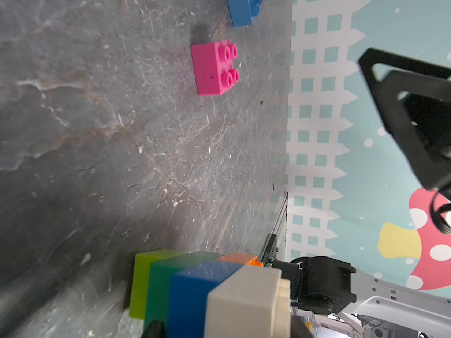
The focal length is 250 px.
Cropping slivers off the image's lower edge, which object is lost sooner, the square pink studded brick @ (212,56) or the blue block @ (193,281)?
Answer:
The blue block
When rendering a z-buffer whose values increase with distance from the camera, which has the larger value, the square pink studded brick @ (212,56) or the blue block @ (193,281)?
Answer:
The square pink studded brick
Treating the picture as a map oriented with south at the top, which is further south: the square pink studded brick @ (212,56) or the blue block @ (193,281)?
Answer:
The square pink studded brick
